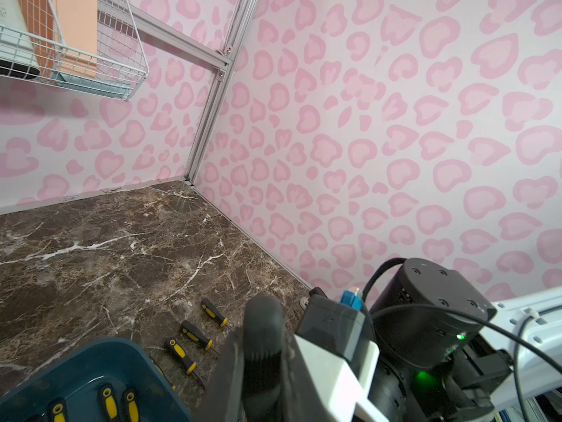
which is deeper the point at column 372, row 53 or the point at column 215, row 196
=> The point at column 215, row 196.
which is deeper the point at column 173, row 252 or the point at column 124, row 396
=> The point at column 173, row 252.
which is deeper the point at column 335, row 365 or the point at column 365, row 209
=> The point at column 365, row 209.
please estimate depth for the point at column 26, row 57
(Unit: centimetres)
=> 24.2 centimetres.
